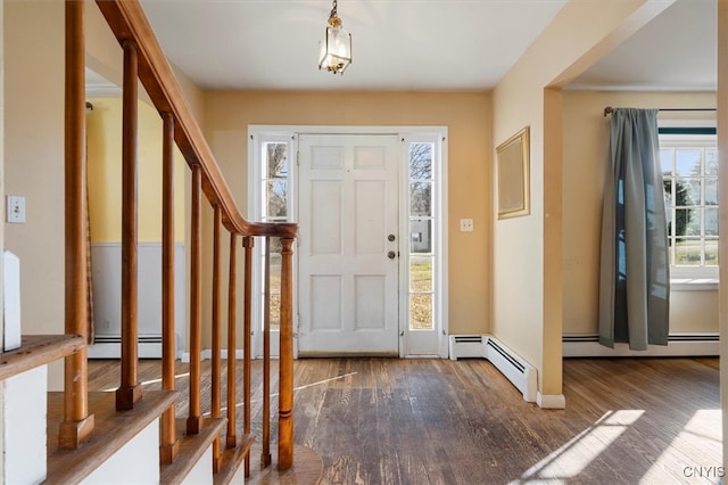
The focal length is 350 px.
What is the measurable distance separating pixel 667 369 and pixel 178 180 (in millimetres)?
4432

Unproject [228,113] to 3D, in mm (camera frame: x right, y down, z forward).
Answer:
(-1221, -1160, 3150)

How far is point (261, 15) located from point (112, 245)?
2.44m

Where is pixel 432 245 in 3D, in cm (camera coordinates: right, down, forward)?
(64, 3, 328)

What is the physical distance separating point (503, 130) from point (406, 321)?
1857 mm

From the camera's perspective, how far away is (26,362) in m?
0.42

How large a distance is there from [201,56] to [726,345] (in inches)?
128

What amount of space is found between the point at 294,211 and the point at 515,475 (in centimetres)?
245

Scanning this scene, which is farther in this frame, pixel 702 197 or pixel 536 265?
pixel 702 197

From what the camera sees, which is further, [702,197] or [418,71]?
[702,197]

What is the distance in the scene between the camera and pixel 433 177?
3.28 m

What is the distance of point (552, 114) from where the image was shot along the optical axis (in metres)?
2.25

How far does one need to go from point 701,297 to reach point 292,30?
4.08 metres

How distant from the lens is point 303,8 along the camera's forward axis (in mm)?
2041

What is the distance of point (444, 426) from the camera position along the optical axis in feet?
6.58

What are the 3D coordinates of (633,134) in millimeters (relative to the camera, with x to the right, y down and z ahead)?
(2315, -925, 3018)

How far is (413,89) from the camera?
311 cm

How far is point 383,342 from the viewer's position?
10.5 feet

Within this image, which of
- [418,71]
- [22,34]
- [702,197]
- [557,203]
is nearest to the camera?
[22,34]

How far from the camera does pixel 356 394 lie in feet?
7.96

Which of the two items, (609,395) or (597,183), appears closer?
(609,395)

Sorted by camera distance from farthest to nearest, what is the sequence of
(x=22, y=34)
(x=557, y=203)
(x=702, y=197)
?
(x=702, y=197) > (x=557, y=203) > (x=22, y=34)

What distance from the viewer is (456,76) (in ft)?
9.46
